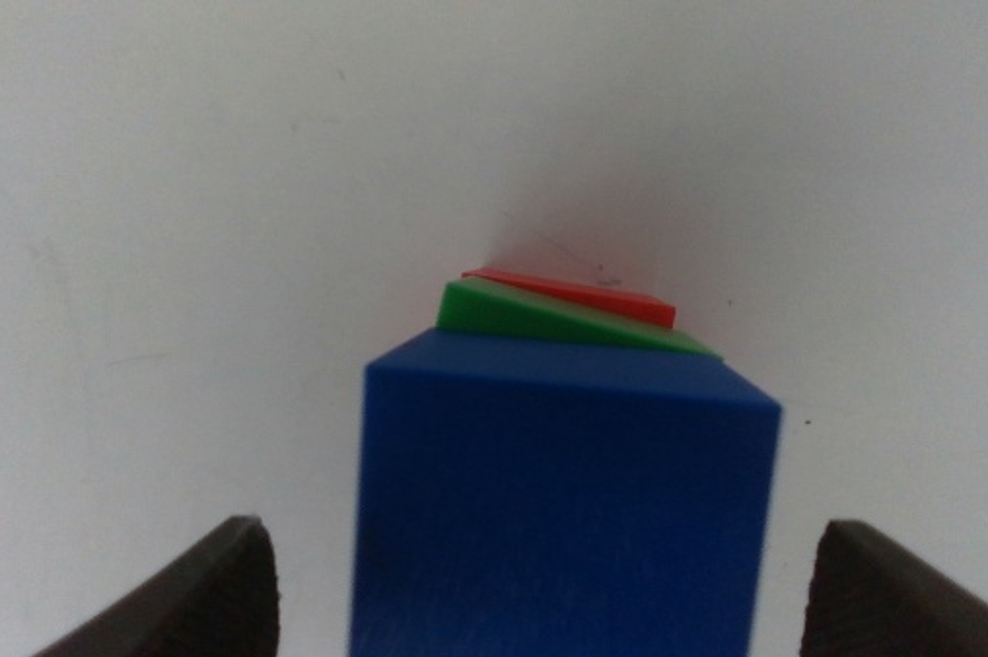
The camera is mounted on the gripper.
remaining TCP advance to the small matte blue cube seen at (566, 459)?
It's 2 centimetres.
